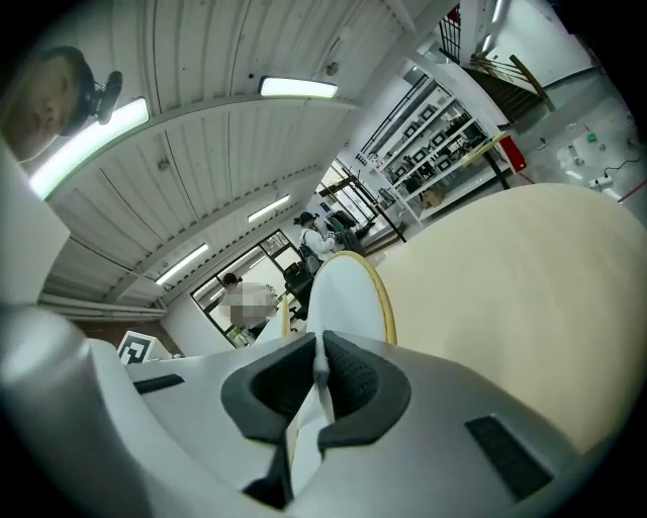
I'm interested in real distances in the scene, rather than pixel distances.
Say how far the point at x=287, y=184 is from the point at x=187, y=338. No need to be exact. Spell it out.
Five hundred nine centimetres
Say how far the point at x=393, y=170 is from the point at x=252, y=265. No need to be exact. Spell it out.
Four hundred seventy-three centimetres
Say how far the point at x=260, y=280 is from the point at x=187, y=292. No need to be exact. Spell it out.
Two hundred twenty-four centimetres
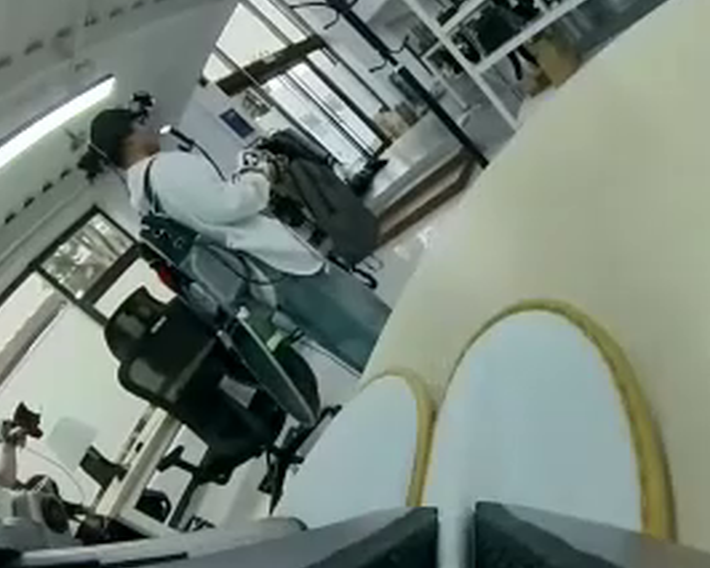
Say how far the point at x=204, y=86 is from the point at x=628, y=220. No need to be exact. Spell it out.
Six hundred twenty-eight centimetres
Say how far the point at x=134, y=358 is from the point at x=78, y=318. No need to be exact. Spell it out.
Three hundred three centimetres
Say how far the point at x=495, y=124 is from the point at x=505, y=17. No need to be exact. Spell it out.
One hundred fifteen centimetres
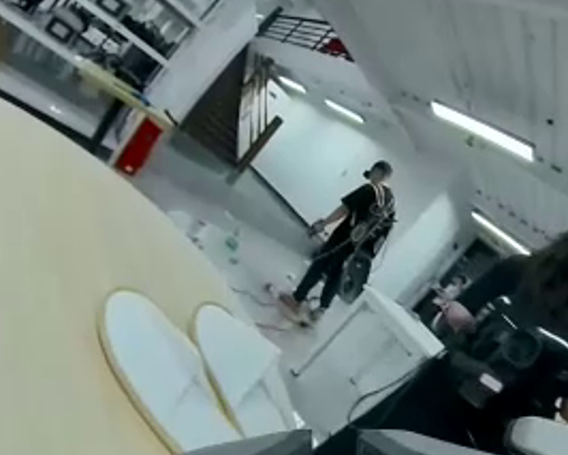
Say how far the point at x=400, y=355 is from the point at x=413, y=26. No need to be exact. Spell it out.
Three hundred twenty-seven centimetres
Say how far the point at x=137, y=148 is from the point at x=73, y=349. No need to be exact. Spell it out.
Three hundred two centimetres
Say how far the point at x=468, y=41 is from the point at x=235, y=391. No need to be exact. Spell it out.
Three hundred thirty-nine centimetres
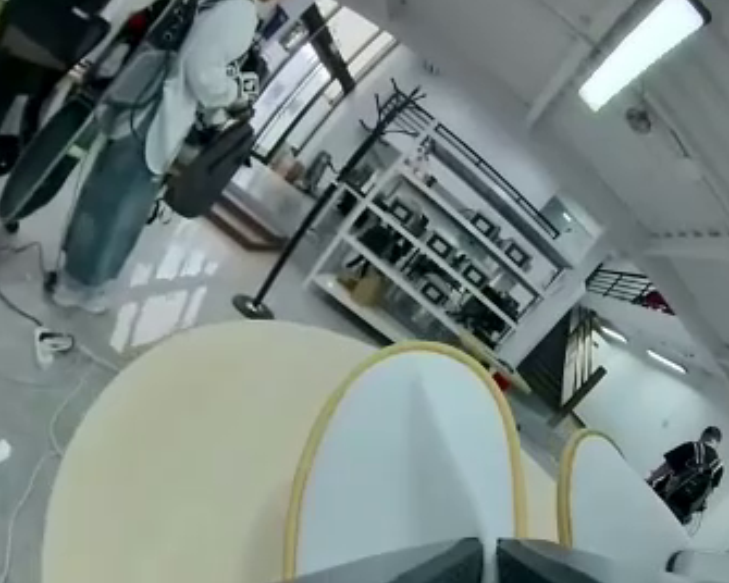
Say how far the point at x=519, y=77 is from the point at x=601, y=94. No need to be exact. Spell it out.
One hundred fifty-one centimetres
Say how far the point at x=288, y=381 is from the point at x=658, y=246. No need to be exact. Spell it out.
Four hundred two centimetres
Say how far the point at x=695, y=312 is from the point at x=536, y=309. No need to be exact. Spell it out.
Two hundred thirty-three centimetres
